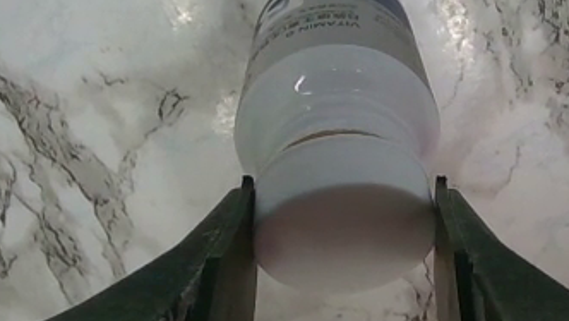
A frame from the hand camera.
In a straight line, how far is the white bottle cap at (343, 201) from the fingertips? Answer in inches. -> 0.8 in
